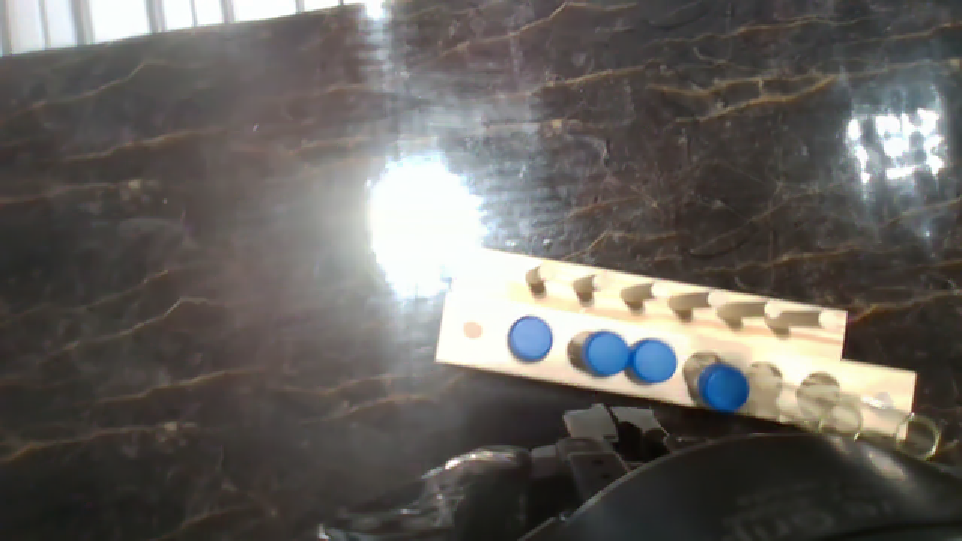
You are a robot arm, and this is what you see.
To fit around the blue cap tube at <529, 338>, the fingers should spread twenty millimetres.
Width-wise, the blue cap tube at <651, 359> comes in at twenty millimetres.
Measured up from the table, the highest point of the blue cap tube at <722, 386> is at one hundred thirteen millimetres.
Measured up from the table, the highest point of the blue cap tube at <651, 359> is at one hundred twelve millimetres.
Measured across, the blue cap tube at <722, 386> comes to twenty-two millimetres.
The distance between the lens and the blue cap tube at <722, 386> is three hundred six millimetres.
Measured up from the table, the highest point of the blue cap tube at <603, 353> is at one hundred ten millimetres.
